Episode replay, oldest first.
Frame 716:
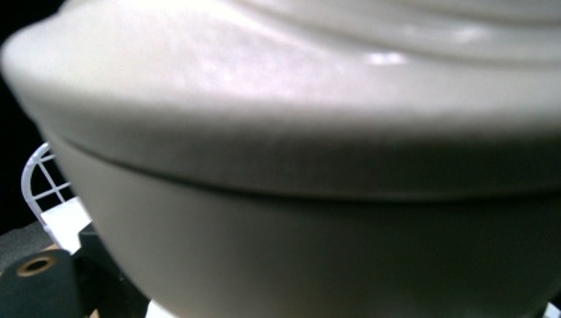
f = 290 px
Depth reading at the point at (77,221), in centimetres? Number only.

20.8

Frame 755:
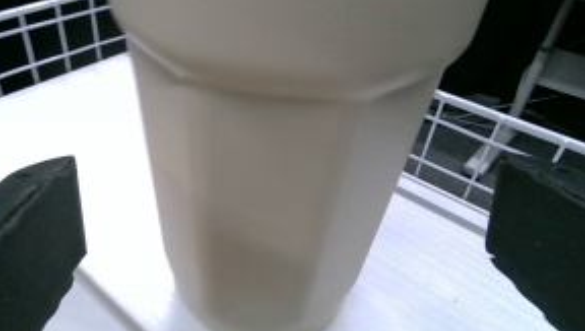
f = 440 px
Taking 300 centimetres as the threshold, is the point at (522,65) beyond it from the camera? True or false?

false

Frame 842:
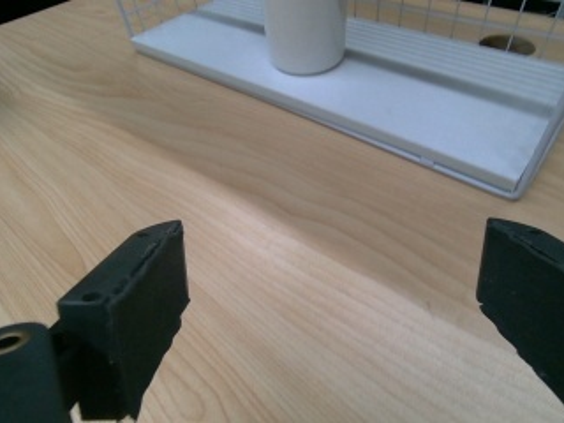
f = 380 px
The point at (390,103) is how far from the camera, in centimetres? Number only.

27.8

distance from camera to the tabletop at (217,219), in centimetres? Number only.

24.2

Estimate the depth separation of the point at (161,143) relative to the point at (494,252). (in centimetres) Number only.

21.4

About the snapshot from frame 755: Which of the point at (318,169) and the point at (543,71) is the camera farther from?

point at (543,71)

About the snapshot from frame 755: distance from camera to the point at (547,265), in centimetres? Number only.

8.3

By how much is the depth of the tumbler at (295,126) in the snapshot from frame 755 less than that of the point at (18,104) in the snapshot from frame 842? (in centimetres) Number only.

26.5

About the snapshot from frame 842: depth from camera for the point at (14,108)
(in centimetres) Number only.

35.5

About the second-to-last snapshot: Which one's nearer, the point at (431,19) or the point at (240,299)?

point at (431,19)

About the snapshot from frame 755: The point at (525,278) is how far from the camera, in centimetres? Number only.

8.8

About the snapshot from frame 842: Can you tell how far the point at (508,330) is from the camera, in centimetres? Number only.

8.1

